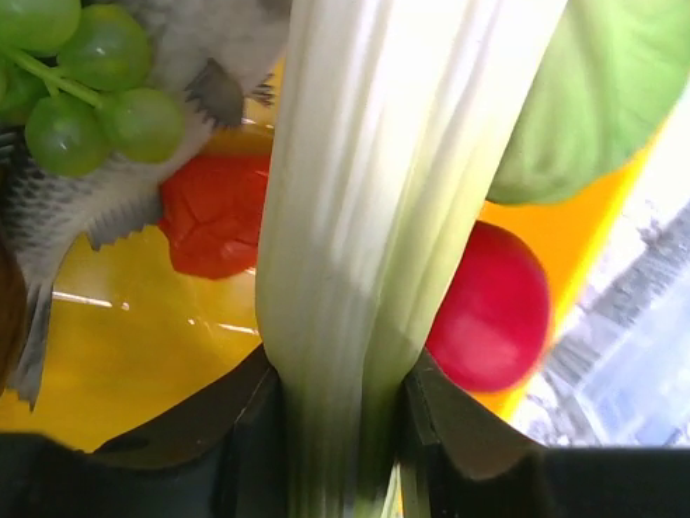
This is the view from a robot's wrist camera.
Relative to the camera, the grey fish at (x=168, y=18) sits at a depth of 5 inches.
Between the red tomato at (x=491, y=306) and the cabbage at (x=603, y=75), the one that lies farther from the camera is the red tomato.
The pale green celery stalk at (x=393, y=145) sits 3 inches from the camera.
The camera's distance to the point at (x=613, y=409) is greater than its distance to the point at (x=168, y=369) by 5 inches.
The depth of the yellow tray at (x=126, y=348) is 8 inches.
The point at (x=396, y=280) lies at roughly 4 inches from the camera.
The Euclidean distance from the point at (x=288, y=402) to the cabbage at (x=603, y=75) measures 5 inches.
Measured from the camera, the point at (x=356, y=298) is 4 inches away.
